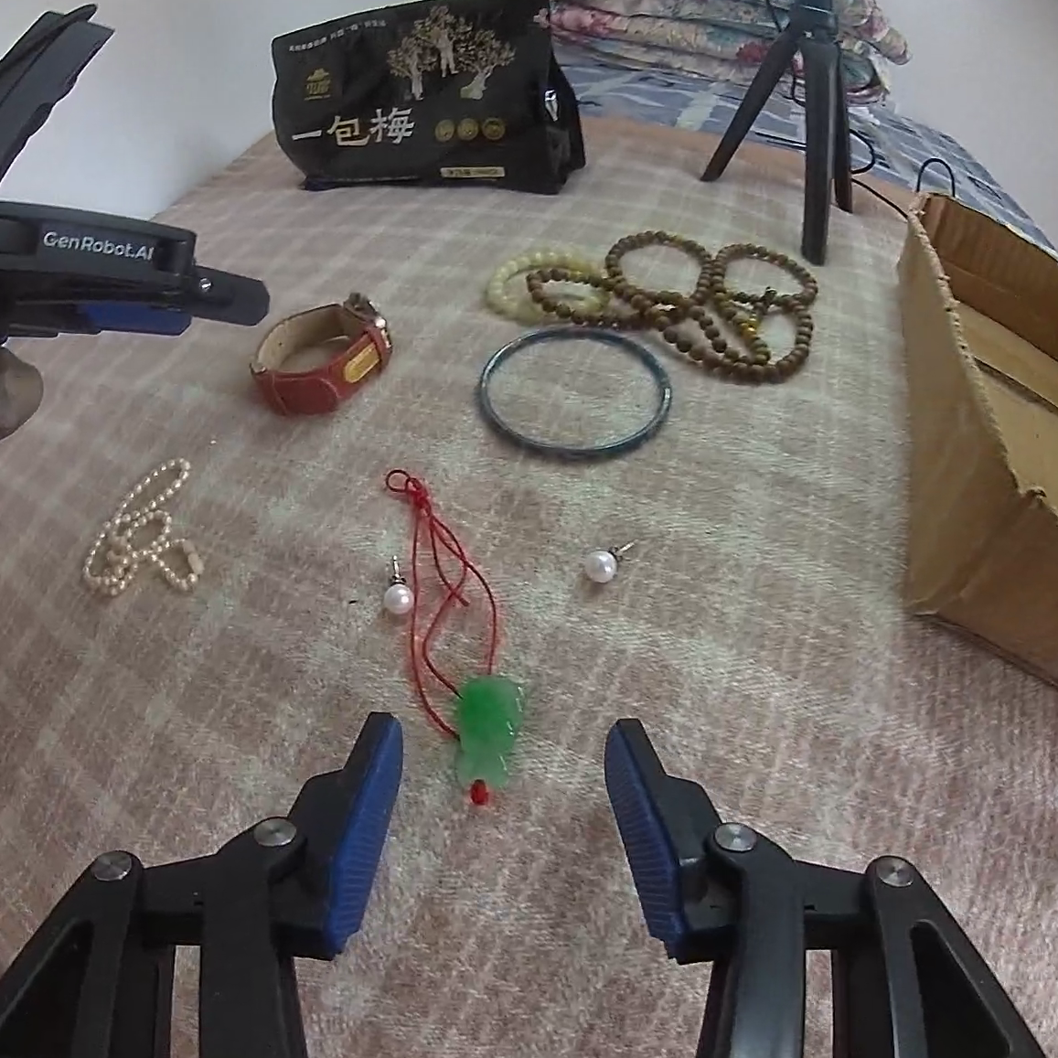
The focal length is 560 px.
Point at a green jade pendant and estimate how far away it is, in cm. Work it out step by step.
Location: (488, 722)
Edge pixels: (456, 738), (516, 741)
Span in the image = √((516 − 456)² + (741 − 738)²) = 60 px
Actual span ≈ 1.5 cm
Depth = focal length × actual span / span in the image = 560 × 1.5 / 60 = 14.0 cm
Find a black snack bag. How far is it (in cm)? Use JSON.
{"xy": [420, 101], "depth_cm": 28.3}
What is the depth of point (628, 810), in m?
0.096
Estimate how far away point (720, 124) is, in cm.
46.7
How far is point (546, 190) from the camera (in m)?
0.309
